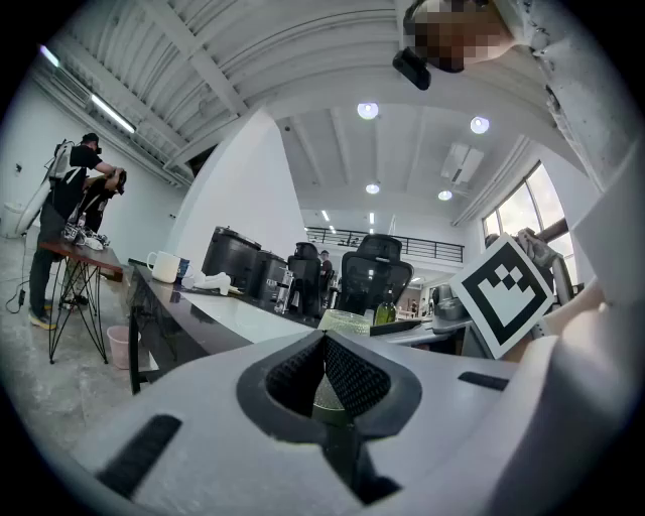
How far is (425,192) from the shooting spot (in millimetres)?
4979

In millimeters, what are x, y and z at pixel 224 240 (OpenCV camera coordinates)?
(-1007, -170, 1390)

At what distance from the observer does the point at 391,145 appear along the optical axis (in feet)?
12.62

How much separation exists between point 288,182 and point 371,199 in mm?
3930

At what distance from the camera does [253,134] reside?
1222 mm

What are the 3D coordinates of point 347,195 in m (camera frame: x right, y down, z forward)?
(1.013, -2.604, 6.067)

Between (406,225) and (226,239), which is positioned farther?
(406,225)

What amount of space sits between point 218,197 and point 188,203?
0.800 ft

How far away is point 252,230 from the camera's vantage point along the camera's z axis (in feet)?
7.17

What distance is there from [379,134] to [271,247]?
443.5 cm

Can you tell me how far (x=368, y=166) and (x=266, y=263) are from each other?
16.136ft

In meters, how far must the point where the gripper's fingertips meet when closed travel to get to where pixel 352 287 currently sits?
0.98

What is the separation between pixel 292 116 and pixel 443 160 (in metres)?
4.92

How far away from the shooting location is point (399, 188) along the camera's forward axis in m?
5.25

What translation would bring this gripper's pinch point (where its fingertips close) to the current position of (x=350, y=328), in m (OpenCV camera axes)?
(0.022, 0.025, 0.047)

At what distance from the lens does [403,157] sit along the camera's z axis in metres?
4.09

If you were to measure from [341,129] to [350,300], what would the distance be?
497.5cm

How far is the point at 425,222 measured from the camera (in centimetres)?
558.7

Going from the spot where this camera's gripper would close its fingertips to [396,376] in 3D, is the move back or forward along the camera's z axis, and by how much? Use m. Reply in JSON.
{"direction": "back", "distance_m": 0.059}

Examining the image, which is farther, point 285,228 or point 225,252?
point 285,228

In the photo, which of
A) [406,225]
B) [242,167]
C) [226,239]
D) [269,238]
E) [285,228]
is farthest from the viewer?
[406,225]

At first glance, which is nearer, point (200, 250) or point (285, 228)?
point (200, 250)

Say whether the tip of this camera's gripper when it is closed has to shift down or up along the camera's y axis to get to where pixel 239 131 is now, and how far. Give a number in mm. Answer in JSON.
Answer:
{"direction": "up", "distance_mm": 1221}

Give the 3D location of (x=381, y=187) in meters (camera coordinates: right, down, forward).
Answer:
(2.307, -2.734, 5.493)

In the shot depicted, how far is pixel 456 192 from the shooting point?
444.7 cm

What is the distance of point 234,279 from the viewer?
1485 mm

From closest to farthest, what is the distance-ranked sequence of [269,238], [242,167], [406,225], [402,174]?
[242,167]
[269,238]
[402,174]
[406,225]
